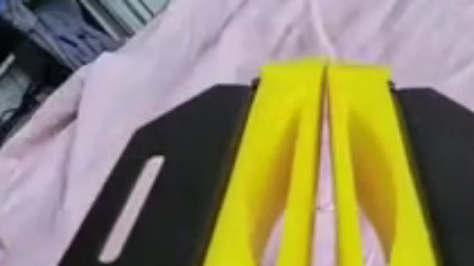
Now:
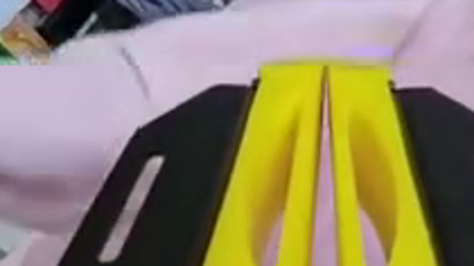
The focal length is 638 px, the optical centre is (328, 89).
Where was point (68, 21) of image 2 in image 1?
out of view
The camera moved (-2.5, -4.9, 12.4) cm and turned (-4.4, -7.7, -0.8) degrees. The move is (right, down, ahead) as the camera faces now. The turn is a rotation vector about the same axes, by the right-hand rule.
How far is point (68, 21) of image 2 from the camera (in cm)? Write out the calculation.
Match in image 1: out of view, so can't triangulate
Depth ≈ 252.0 cm
